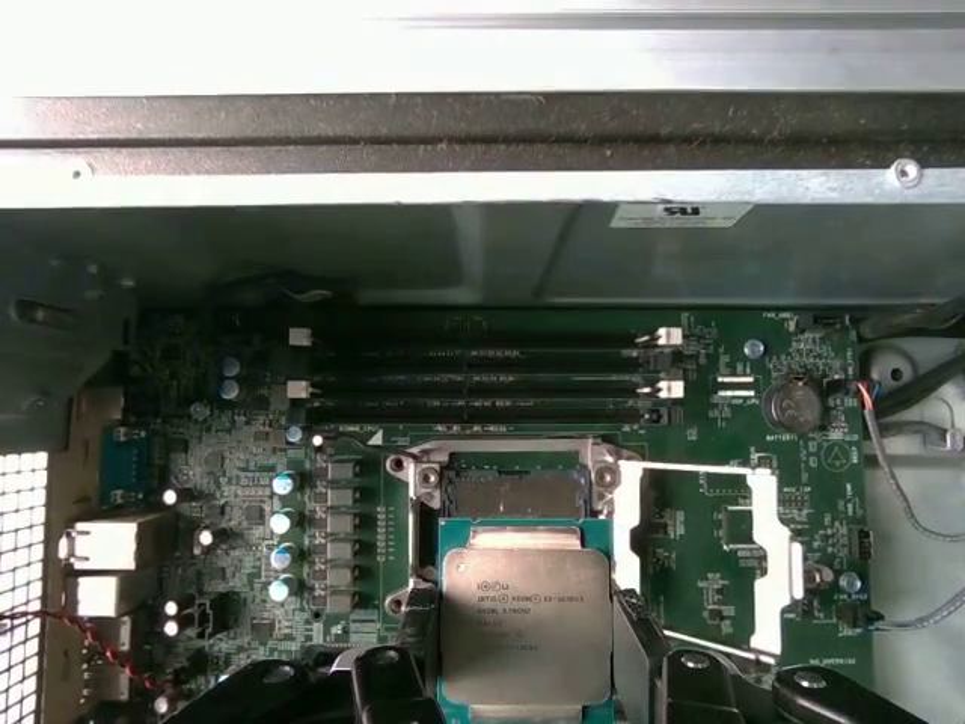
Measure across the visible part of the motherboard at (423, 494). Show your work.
Physical size: about 30.3 cm
Edges: (101, 498), (863, 490)
Apparent size = sqrt((863 - 101)^2 + (498 - 490)^2) = 762 px
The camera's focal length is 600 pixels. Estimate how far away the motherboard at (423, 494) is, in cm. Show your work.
Depth = focal length * physical size / apparent size = 600 * 30.3 / 762 = 23.9 cm
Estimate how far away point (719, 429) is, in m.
0.24
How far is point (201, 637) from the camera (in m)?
0.23
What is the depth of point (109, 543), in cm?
21.0
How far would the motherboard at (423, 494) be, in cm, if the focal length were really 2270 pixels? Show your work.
Depth = focal length * physical size / apparent size = 2270 * 30.3 / 762 = 90.3 cm
